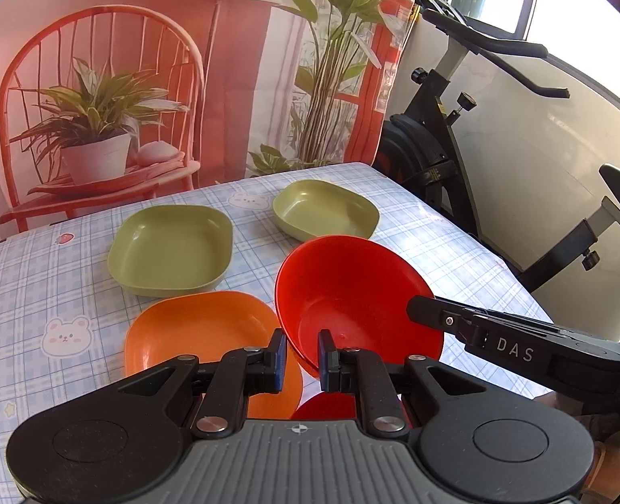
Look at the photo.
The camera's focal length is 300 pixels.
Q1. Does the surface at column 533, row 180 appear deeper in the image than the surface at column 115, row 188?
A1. Yes

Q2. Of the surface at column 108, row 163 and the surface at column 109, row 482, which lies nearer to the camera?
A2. surface at column 109, row 482

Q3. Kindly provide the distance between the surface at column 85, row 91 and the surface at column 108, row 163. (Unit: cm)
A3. 15.3

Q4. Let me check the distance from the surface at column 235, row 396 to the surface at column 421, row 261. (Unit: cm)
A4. 41.1

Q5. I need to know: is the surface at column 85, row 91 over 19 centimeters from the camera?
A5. Yes

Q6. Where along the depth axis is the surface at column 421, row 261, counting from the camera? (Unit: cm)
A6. 43.2

